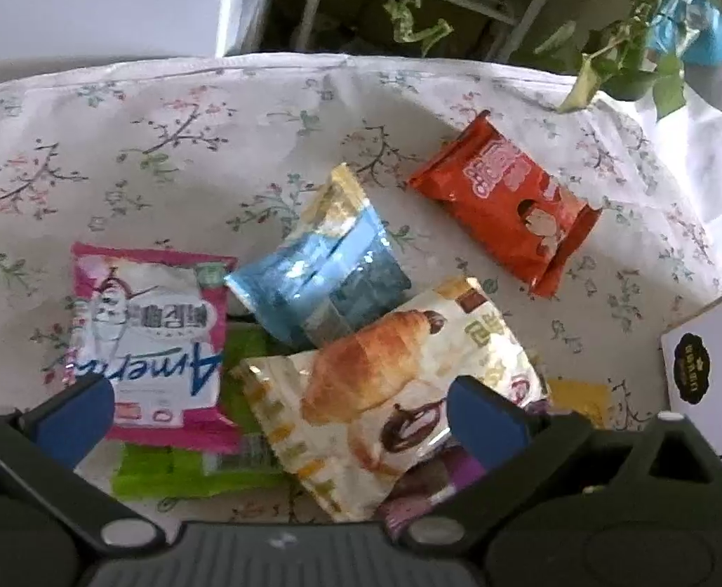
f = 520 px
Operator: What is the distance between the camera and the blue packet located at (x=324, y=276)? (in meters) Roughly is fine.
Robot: approximately 0.21 m
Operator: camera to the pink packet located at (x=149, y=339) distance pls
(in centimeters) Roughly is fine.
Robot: approximately 18 cm
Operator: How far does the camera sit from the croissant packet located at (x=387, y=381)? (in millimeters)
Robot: approximately 186 mm
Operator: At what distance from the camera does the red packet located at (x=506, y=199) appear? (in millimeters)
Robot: approximately 277 mm
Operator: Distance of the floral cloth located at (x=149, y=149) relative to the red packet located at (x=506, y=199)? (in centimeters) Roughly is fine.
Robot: approximately 20 cm
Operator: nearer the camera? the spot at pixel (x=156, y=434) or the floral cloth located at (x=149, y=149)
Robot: the spot at pixel (x=156, y=434)
